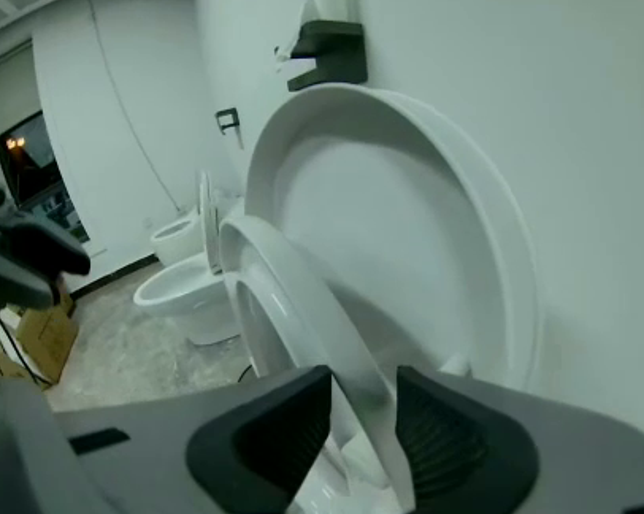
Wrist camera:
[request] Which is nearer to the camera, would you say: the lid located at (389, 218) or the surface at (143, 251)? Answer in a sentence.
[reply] Between the lid located at (389, 218) and the surface at (143, 251), the one more in the foreground is the lid located at (389, 218).
